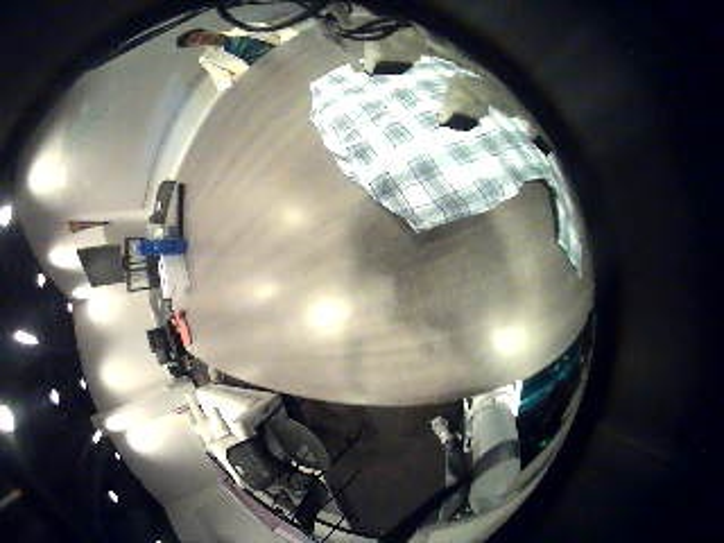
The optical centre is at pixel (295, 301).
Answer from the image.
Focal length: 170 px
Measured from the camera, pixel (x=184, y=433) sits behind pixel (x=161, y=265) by 2.19 m.
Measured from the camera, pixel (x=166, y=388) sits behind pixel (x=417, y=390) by 3.11 m.
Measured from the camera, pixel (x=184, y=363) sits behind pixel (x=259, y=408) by 2.37 m.
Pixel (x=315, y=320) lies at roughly 0.29 m from the camera.
